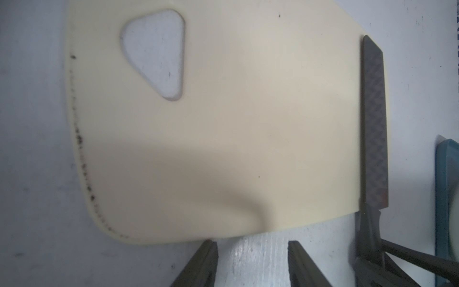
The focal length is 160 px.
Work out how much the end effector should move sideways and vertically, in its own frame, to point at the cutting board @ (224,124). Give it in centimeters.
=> left: 0.6 / up: 5.3
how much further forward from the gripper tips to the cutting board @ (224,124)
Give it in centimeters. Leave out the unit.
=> 3.6
